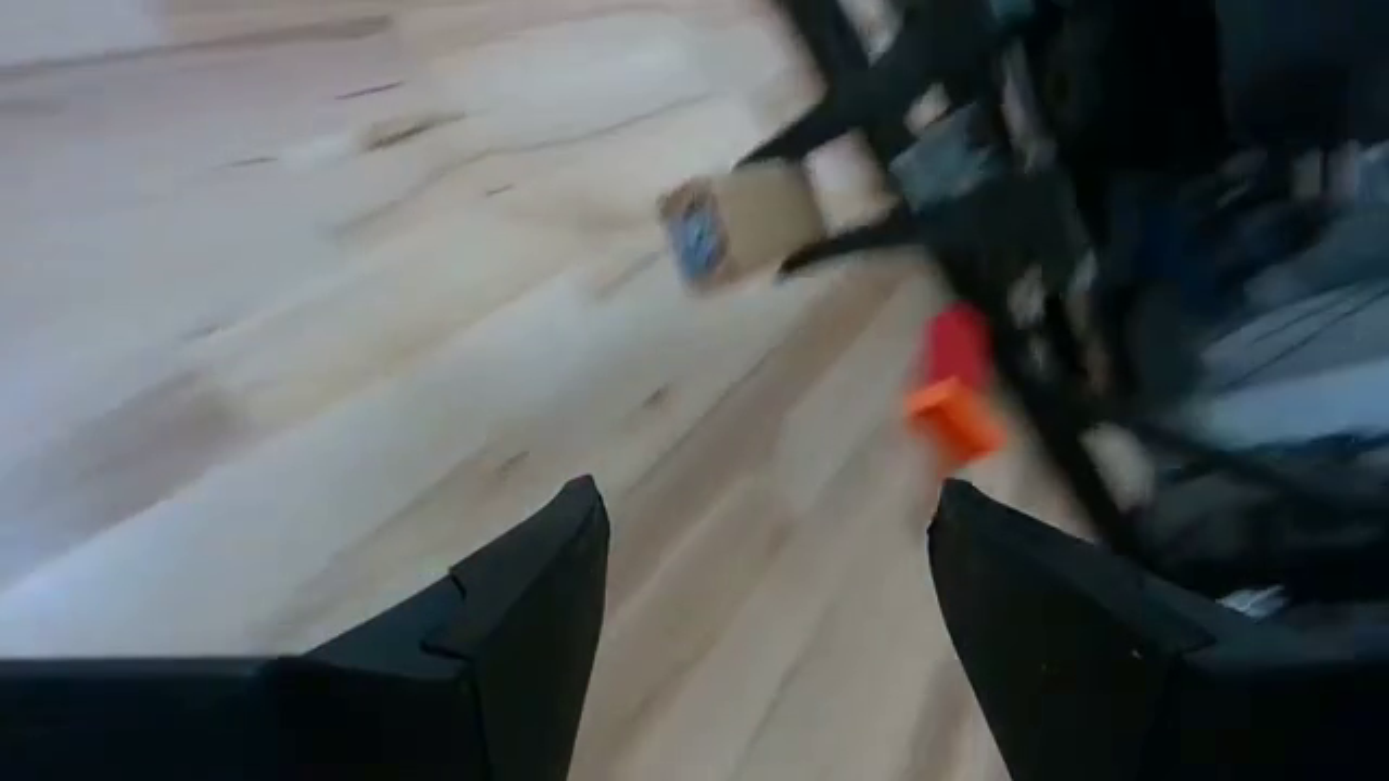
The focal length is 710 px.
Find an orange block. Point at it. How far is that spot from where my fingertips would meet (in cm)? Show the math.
Where the fingertips would meet: pixel (765, 519), depth ≈ 11.0 cm
Orange block: pixel (947, 411), depth ≈ 48.0 cm
Ahead = object depth − fingertip depth = 48.0 − 11.0 = 37.0 cm
Right of the fingertips ≈ 15.8 cm
Down from the fingertips ≈ -0.9 cm
Total distance = √(ahead² + right² + down²) = √(37.0² + 15.8² + (-0.9)²) = 40.2 cm
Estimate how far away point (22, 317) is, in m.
0.193
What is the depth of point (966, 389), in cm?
49.8
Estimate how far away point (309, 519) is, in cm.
22.5
